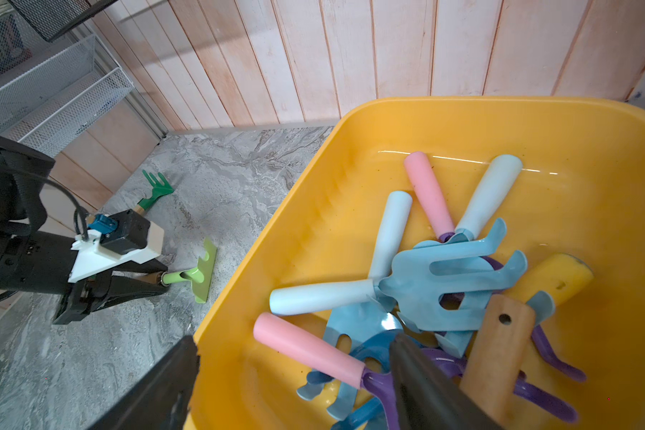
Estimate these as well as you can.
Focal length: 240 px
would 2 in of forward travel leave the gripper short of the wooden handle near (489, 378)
no
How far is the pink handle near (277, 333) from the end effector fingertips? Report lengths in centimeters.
13.0 cm
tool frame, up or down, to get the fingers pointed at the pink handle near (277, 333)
down
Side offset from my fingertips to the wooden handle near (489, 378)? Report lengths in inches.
4.5 in right
